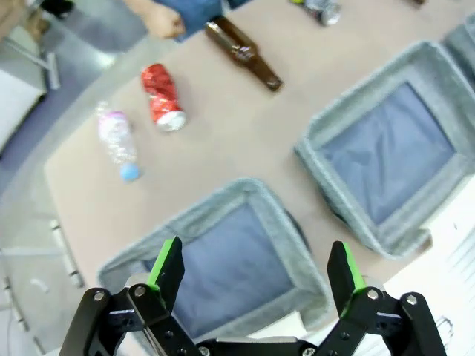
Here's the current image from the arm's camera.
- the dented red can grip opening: 50 mm
